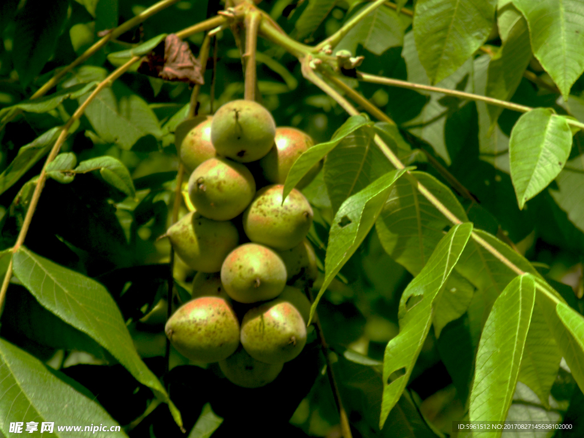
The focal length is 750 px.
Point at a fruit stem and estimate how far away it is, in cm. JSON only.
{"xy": [251, 53], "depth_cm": 50.9}
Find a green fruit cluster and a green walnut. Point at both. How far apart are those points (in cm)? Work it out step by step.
Green fruit cluster: pixel (248, 264), depth ≈ 43.8 cm
Green walnut: pixel (204, 329), depth ≈ 44.1 cm
Offset across the image ≈ 4.6 cm
Depth offset = 44.1 − 43.8 = 0.3 cm
Total distance = √(offset across the image² + depth offset²) = √(4.6² + 0.3²) = 4.6 cm
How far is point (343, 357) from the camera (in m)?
0.511
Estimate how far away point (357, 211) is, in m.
0.411
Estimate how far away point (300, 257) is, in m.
0.483
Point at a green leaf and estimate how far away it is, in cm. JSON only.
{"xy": [418, 315], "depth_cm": 39.0}
